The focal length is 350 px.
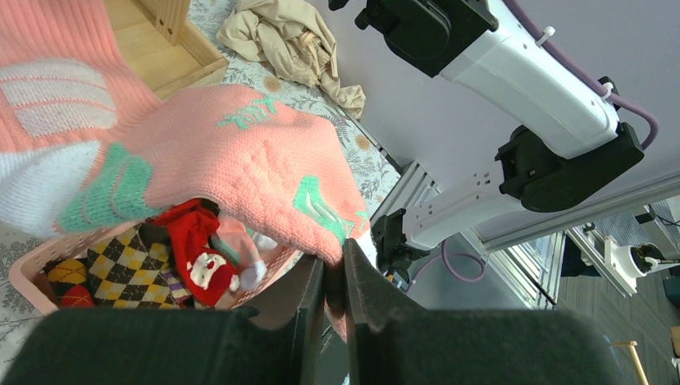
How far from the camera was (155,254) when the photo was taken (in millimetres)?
460

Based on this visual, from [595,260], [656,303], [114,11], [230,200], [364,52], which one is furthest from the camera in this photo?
[656,303]

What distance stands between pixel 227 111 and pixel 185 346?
0.421 ft

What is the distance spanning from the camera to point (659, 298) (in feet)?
11.719

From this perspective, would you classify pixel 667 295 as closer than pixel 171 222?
No

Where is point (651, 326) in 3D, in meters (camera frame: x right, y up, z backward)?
(2.890, -1.241, -3.214)

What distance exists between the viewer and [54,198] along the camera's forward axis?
0.135 m

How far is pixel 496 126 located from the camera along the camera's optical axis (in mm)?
760

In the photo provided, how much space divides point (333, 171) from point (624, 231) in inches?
58.28

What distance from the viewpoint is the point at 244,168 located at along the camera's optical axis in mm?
124

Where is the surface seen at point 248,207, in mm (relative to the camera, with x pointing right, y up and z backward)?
(-30, -5, -118)

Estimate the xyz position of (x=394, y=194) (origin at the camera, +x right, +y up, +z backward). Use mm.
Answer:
(127, -4, -815)

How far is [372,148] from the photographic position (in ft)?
2.756

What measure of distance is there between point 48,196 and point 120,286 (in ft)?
1.076

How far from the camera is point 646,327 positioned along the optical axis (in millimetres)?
3149

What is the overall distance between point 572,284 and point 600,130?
2982 millimetres

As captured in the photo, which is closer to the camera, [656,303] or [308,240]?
[308,240]

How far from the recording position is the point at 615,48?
57.0 centimetres

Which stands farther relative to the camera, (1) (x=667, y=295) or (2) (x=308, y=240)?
(1) (x=667, y=295)

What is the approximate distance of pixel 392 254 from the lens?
0.591 meters

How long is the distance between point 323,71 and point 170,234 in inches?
21.02

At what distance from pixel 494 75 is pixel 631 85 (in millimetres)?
484

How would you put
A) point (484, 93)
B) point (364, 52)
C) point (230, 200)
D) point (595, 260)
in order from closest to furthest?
point (230, 200)
point (484, 93)
point (364, 52)
point (595, 260)
